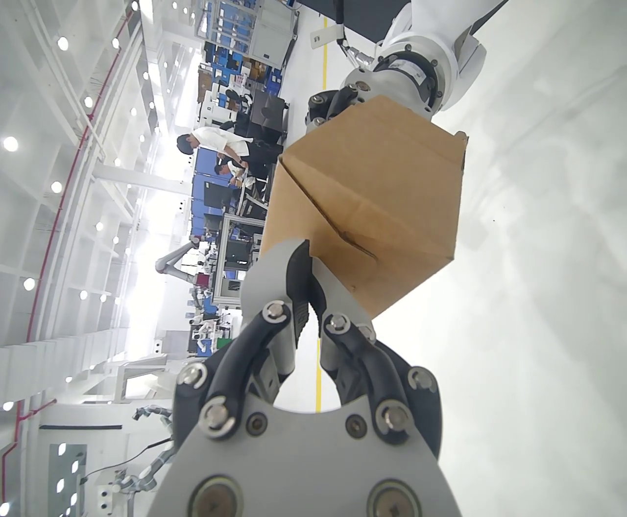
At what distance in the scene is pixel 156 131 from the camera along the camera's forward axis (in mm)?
7059

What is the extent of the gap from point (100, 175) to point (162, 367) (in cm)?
581.2

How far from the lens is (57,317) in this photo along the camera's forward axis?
19.154 ft

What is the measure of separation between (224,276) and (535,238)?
3.199 meters

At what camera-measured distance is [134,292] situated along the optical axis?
7.001 m

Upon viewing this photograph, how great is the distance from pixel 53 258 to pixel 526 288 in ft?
28.447

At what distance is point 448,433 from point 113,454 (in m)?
9.733

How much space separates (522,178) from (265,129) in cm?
444.4

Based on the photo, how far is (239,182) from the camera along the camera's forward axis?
11.007 ft

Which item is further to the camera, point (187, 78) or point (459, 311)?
point (187, 78)

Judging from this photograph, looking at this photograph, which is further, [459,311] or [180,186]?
[180,186]

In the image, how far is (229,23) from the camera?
457.7 cm

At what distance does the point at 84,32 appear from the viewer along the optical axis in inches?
203.78

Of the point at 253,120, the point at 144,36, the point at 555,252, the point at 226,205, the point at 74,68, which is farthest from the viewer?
the point at 144,36

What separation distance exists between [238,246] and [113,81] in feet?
22.411

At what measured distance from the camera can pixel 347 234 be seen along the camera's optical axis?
0.138 meters

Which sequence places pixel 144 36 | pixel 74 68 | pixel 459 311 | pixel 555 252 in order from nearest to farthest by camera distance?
pixel 555 252
pixel 459 311
pixel 74 68
pixel 144 36

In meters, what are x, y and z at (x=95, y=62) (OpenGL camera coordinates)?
(-5.672, 5.349, -5.611)

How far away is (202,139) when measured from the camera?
2737mm

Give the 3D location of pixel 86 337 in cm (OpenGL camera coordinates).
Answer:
(-649.0, -224.9, -653.2)

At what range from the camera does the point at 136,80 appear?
6578mm

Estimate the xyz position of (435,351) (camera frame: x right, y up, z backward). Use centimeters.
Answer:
(22.1, -15.5, -39.2)

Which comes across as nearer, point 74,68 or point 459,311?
point 459,311
